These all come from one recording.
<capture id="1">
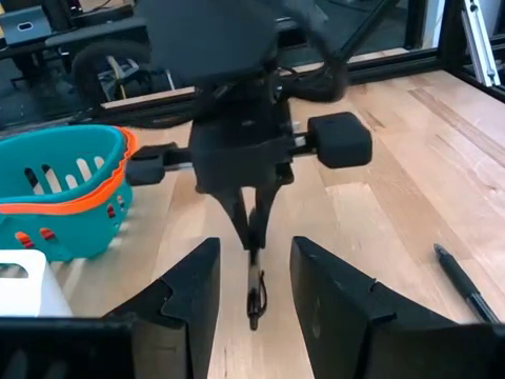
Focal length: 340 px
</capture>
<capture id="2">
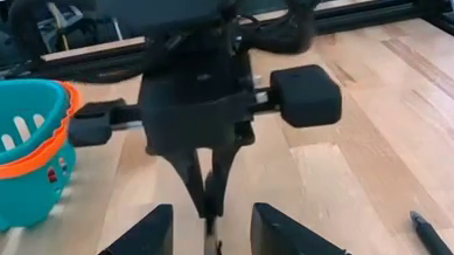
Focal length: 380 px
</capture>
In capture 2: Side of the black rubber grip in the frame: right.
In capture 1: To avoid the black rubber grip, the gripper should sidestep left.
